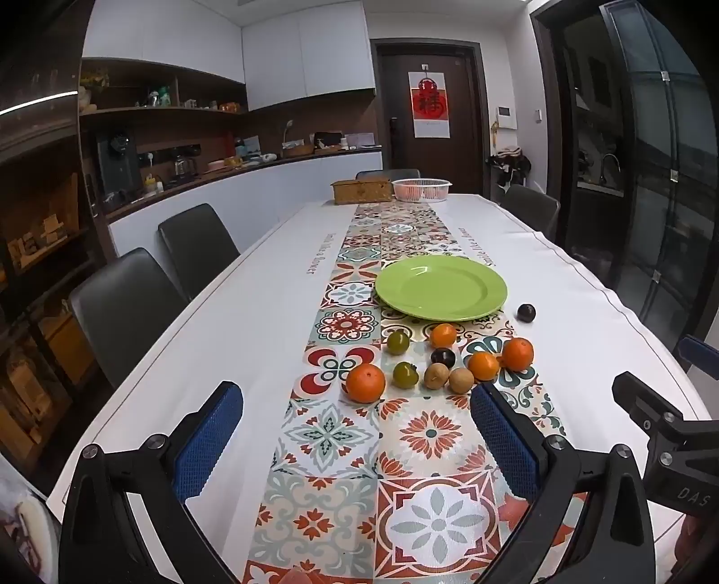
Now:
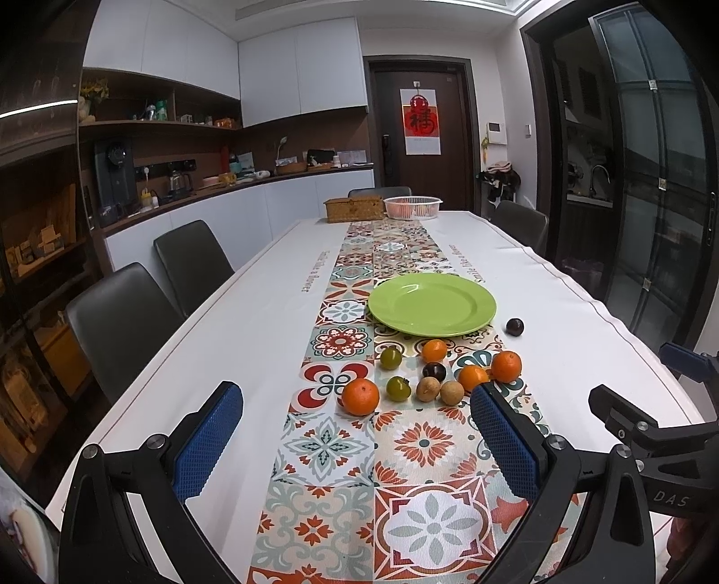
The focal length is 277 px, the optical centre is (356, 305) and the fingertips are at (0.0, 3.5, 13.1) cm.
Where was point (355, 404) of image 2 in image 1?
[360, 391]
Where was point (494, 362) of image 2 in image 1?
[505, 349]
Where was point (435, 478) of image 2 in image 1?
[441, 471]
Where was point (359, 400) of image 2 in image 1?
[364, 387]
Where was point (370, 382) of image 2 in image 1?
[376, 368]
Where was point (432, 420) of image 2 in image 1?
[440, 409]
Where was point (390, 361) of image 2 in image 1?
[397, 346]
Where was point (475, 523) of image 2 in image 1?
[481, 520]
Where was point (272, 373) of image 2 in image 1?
[274, 359]
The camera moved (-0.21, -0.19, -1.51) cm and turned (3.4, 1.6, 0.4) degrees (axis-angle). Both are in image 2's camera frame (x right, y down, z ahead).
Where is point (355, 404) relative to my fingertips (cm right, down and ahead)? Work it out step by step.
Match in image 1: (360, 391)
Lens distortion: small
With the camera's turn undone = (360, 391) rotated by (-3.4, -1.6, -0.4) degrees = (353, 409)
Shift in y = 409 - 404 = 5 px, too small to triangulate
Depth ~ 27.3 cm
Right of the camera ~ 0.0 cm
Down from the camera ~ 10.3 cm
Offset = (right, down, depth) - fingertips = (0.0, 10.3, 27.3) - (0.0, 3.5, 13.1) = (0.0, 6.8, 14.2) cm
Would the fingertips close on that exact spot? no
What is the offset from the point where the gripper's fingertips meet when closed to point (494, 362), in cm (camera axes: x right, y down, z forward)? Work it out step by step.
Match in image 1: (505, 349)
Lens distortion: too large to triangulate
Depth ~ 29.9 cm
Right of the camera ~ 16.7 cm
Down from the camera ~ 6.9 cm
Offset = (right, down, depth) - fingertips = (16.7, 6.9, 29.9) - (0.0, 3.5, 13.1) = (16.7, 3.4, 16.8) cm
Would the fingertips close on that exact spot? no
